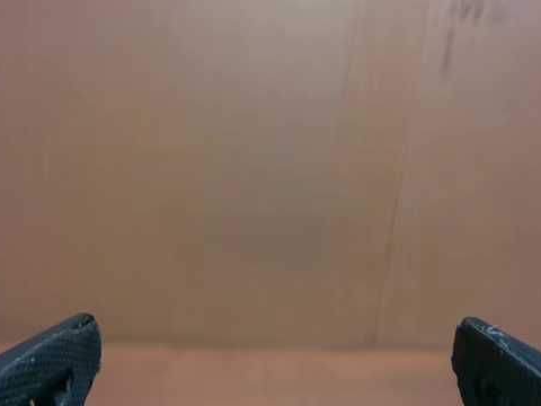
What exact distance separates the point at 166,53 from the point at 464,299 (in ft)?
2.29

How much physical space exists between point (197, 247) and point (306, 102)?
0.30 metres

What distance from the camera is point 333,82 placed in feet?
1.97

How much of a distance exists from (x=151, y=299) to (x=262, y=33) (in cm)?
46.7

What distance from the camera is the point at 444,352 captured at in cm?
68.5

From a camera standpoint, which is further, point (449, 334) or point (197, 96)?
point (449, 334)

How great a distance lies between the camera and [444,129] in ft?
2.11

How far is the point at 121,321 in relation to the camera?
61.4cm

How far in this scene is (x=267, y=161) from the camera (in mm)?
605

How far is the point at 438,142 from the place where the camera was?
645mm

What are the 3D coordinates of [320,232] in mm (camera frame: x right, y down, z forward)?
(88, 52, 638)

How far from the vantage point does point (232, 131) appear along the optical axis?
1.936 ft

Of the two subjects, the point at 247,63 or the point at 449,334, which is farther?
the point at 449,334

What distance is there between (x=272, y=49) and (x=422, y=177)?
0.34 m

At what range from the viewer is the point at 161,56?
1.835ft

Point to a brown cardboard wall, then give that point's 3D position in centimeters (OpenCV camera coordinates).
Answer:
[276, 169], at (1.1, -5.5, 60.9)

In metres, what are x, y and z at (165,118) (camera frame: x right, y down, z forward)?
(-0.164, -0.131, 0.574)
